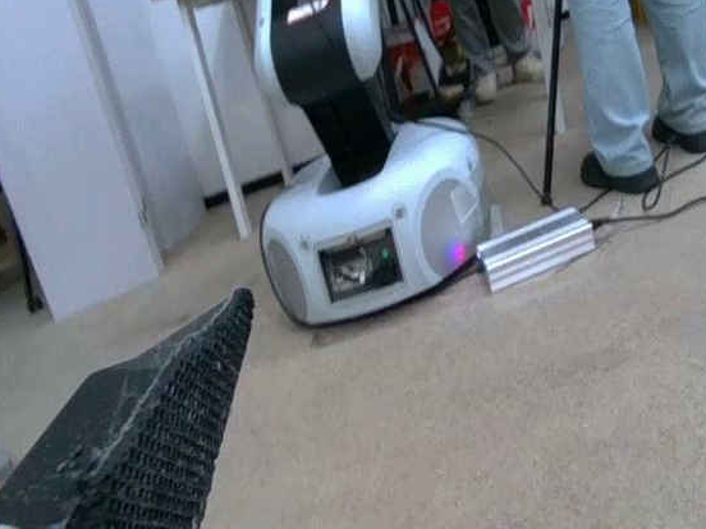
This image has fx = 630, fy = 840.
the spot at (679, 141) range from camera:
145 cm
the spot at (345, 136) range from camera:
142 cm
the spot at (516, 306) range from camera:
117 cm
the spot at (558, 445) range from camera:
84 cm
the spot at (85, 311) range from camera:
223 cm
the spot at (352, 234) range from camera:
132 cm
